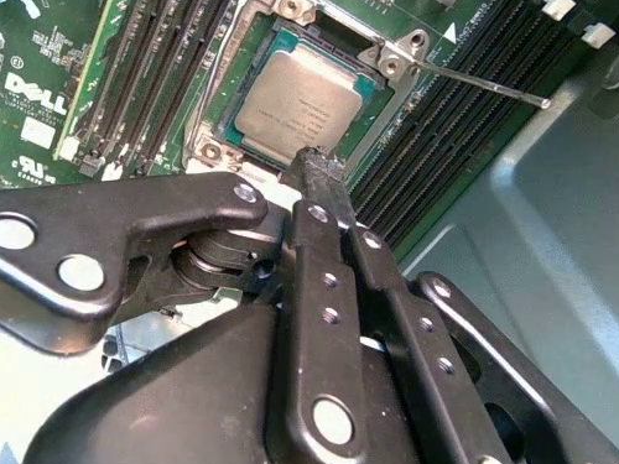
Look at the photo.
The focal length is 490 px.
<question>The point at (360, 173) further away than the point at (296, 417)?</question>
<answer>Yes</answer>
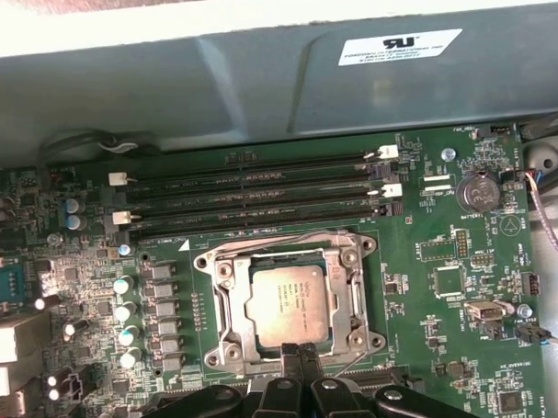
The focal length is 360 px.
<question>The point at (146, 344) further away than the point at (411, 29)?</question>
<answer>Yes</answer>
